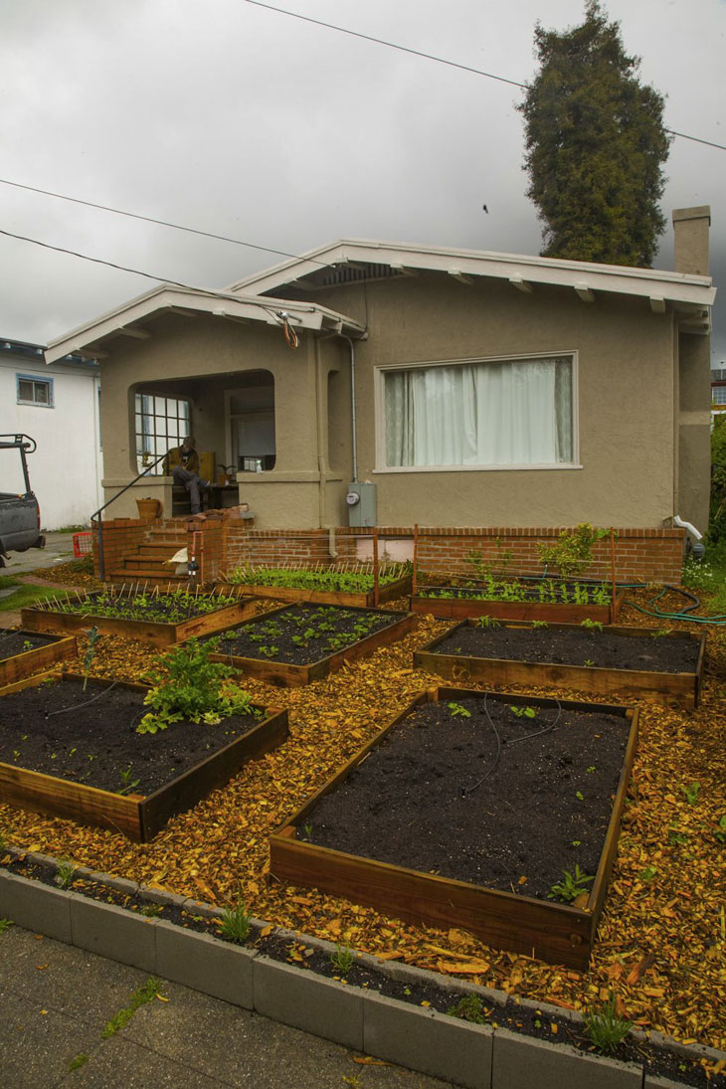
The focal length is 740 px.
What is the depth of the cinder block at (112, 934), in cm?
283.2
